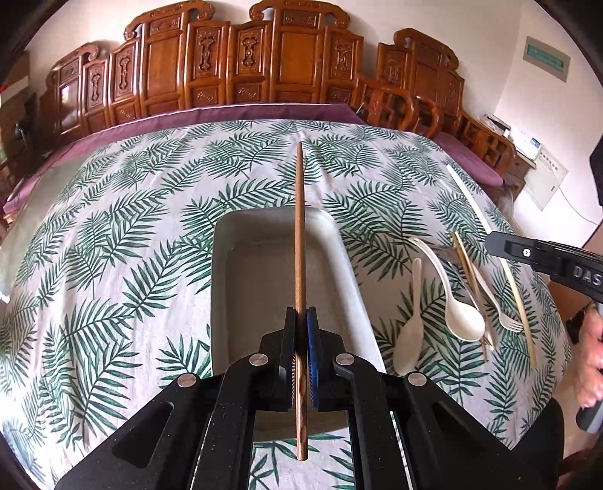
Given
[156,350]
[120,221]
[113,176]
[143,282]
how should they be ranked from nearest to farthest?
[156,350] → [143,282] → [120,221] → [113,176]

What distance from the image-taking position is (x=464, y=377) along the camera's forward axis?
19.4cm

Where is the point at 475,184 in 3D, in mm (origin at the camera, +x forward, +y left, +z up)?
(510, -506, 211)

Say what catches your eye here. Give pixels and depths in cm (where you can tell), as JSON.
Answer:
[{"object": "grey tray", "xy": [230, 264], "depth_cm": 24.9}, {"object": "dark brown chopstick", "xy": [300, 226], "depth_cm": 14.8}, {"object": "white soup spoon", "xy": [456, 309], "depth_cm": 23.9}, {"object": "wall sign", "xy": [547, 58]}, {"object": "fork", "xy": [501, 313]}, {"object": "white rice paddle", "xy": [409, 339], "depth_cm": 21.0}]

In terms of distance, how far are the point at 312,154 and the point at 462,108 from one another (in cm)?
158.4

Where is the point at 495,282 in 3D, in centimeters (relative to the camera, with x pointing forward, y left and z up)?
(28.9, -32.8, -4.3)

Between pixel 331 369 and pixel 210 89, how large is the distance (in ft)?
4.25

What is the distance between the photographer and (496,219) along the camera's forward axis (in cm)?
41.5

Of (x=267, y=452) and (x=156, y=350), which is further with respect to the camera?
(x=156, y=350)

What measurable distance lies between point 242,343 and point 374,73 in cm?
146.0

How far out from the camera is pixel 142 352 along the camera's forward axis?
0.580 feet

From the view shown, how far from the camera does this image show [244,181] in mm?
352

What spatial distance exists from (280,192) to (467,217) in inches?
14.85

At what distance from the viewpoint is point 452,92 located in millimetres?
1016

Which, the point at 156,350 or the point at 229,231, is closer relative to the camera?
the point at 156,350

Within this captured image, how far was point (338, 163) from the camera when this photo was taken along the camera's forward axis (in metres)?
0.42

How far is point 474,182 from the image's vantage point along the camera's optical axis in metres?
0.51

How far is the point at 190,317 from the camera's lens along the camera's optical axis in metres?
0.21
